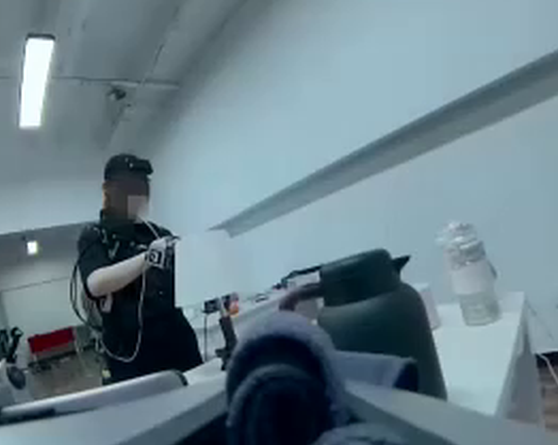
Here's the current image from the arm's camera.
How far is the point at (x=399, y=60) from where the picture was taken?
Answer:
I'd estimate 1.63 m.
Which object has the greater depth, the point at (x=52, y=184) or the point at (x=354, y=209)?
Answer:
The point at (x=52, y=184), by depth.
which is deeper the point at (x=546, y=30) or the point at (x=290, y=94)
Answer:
The point at (x=290, y=94) sits farther back.
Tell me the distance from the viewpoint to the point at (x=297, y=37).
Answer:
Around 2.08 m.
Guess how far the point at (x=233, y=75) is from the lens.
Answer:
2.63 m from the camera.
